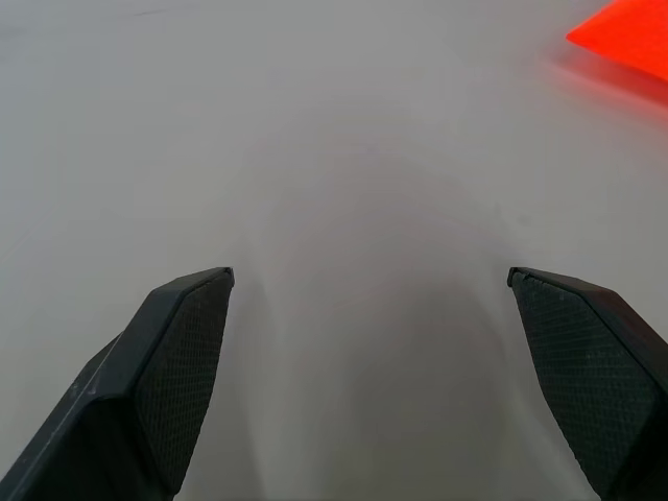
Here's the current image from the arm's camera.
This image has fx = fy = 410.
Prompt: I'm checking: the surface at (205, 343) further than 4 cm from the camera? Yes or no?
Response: yes

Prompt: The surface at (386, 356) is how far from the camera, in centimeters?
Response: about 10.0 cm

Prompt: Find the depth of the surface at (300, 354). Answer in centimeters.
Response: about 10.5 cm

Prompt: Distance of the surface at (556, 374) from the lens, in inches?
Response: about 3.1 in

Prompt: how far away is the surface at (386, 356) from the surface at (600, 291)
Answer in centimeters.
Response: about 4.8 cm

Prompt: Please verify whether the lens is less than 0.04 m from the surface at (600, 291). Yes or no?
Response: no

